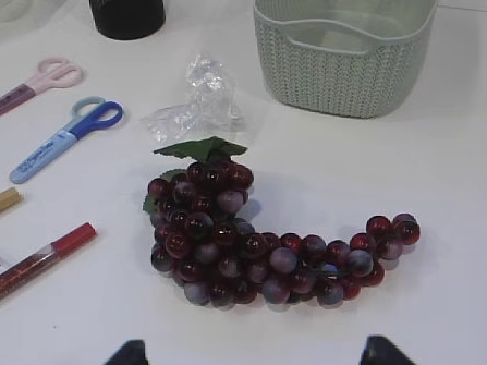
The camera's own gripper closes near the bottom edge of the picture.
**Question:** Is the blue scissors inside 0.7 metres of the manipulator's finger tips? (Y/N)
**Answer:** Y

